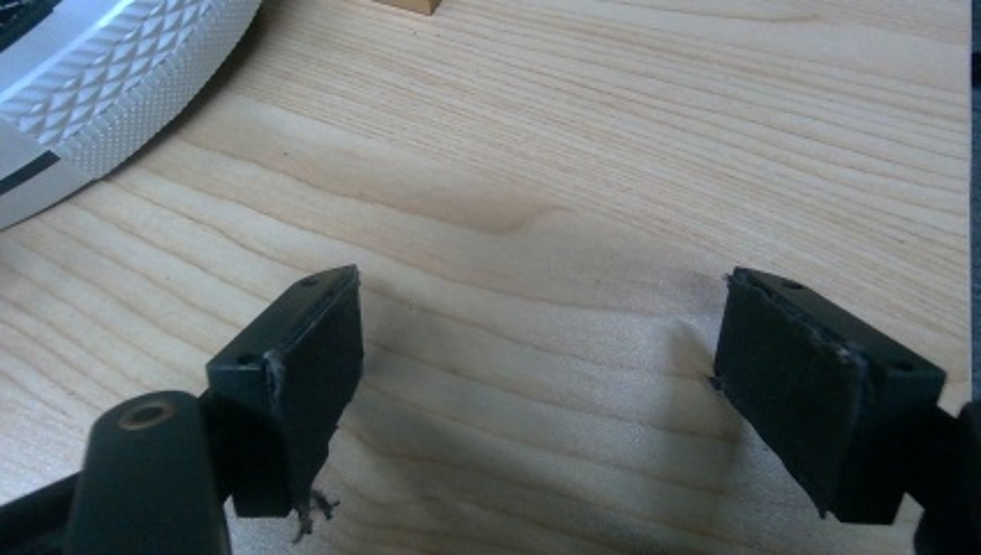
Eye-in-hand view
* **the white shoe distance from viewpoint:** 11 centimetres
